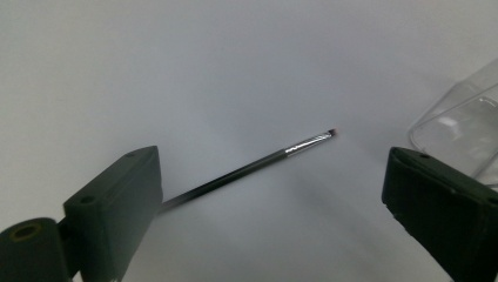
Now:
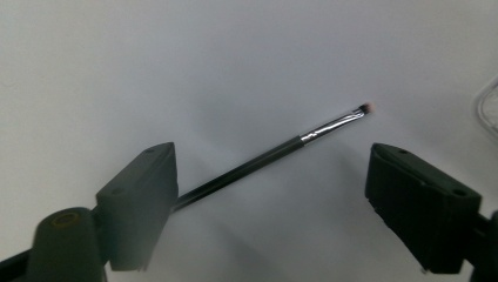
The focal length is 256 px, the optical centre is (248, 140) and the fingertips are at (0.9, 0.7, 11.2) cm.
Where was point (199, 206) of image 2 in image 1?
[186, 208]
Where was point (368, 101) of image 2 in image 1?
[334, 127]
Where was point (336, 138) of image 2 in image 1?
[312, 153]
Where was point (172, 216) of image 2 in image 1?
[156, 220]
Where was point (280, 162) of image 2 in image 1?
[267, 169]
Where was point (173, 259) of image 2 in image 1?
[159, 258]
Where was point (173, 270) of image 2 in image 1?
[158, 270]
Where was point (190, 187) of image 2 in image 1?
[179, 192]
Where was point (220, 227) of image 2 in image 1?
[209, 228]
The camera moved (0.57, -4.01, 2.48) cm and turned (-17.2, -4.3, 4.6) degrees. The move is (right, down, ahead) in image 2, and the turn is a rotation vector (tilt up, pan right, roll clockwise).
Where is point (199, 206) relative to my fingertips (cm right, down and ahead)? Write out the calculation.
In image 1: (186, 208)
Lens distortion: small
With the camera's turn undone = (186, 208) rotated by (17.2, 4.3, -4.6) degrees = (210, 133)
Parallax in y = 133 − 206 = -73 px
Pixels from centre = 133 − 140 = -7 px
Depth = (focal length × move down − pixels from centre × move ahead) / parallax = (256 × (-4.01) − (-7) × 2.48) / (-73) = (-1026.56 − (-17.36)) / (-73) = -1009.2 / (-73) = 13.8 cm
Right of the camera = (x − centre x) × depth / focal length = (199 − 248) × 13.8 / 256 = -2.6 cm
Down from the camera = (y − centre y) × depth / focal length = (206 − 140) × 13.8 / 256 = 3.6 cm
From the fingertips = (right, down, depth) − fingertips = (-2.6, 3.6, 13.8) − (0.9, 0.7, 11.2) = (-3.5, 2.9, 2.6) cm
Between the fingers? no
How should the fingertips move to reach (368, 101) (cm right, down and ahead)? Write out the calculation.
In image 1: (334, 127)
Lens distortion: small
With the camera's turn undone = (334, 127) rotated by (17.2, 4.3, -4.6) degrees = (358, 36)
Parallax in y = 36 − 101 = -65 px
Pixels from centre = 36 − 140 = -104 px
Depth = (focal length × move down − pixels from centre × move ahead) / parallax = (256 × (-4.01) − (-104) × 2.48) / (-65) = (-1026.56 − (-257.92)) / (-65) = -768.64 / (-65) = 11.8 cm
Right of the camera = (x − centre x) × depth / focal length = (368 − 248) × 11.8 / 256 = 5.5 cm
Down from the camera = (y − centre y) × depth / focal length = (101 − 140) × 11.8 / 256 = -1.8 cm
From the fingertips = (right, down, depth) − fingertips = (5.5, -1.8, 11.8) − (0.9, 0.7, 11.2) = (4.6, -2.5, 0.6) cm
Between the fingers? no
